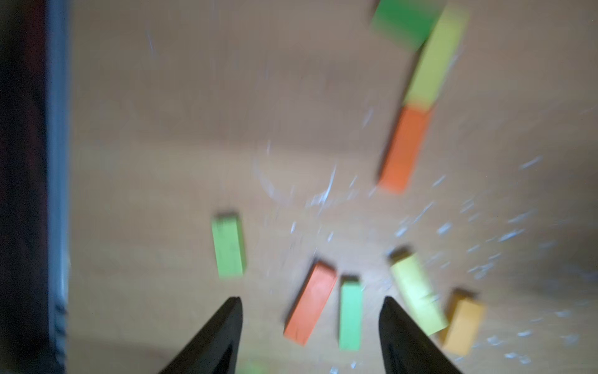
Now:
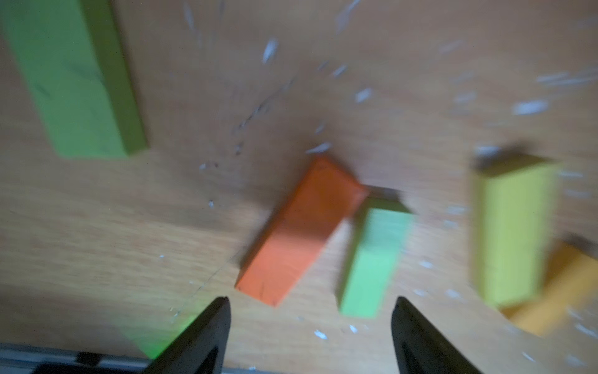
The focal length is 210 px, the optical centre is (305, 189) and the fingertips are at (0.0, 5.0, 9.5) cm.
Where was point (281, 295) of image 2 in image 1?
[307, 336]
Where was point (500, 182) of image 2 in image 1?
[393, 266]
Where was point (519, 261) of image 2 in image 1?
[424, 305]
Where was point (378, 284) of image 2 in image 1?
[356, 327]
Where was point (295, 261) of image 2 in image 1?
[311, 314]
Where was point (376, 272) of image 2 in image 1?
[353, 319]
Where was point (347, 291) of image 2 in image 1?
[341, 333]
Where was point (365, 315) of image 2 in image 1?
[353, 349]
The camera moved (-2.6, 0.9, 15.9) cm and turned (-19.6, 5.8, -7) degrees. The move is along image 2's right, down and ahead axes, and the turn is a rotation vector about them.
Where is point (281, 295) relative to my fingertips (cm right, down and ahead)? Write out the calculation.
In image 1: (307, 336)
Lens distortion: small, but non-square pixels can throw off triangulation
Depth by eye: about 12.4 cm
Right of the camera: about -1.4 cm
Down from the camera: about 5.9 cm
From the fingertips = (right, down, depth) - fingertips = (-1.4, 5.9, 12.4) - (0.0, 5.0, 9.5) = (-1.4, 0.9, 2.9) cm
Between the fingers? no
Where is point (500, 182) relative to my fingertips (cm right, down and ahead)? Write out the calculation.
In image 1: (393, 266)
Lens distortion: small
Without the rotation = (393, 266) rotated by (19.6, -5.8, 7) degrees = (359, 198)
Parallax in x = 359 - 500 = -141 px
Pixels from centre = 359 - 305 = 54 px
Depth = (focal length * move right - pixels from centre * move ahead) / parallax = (210 * (-2.6) - 54 * 15.9) / (-141) = (-546 - 858.6) / (-141) = -1404.6 / (-141) = 10.0 cm
Right of the camera = (x - centre x) * depth / focal length = (500 - 305) * 10.0 / 210 = 9.3 cm
Down from the camera = (y - centre y) * depth / focal length = (182 - 189) * 10.0 / 210 = -0.3 cm
From the fingertips = (right, down, depth) - fingertips = (9.3, -0.3, 10.0) - (0.0, 5.0, 9.5) = (9.3, -5.3, 0.5) cm
Between the fingers? no
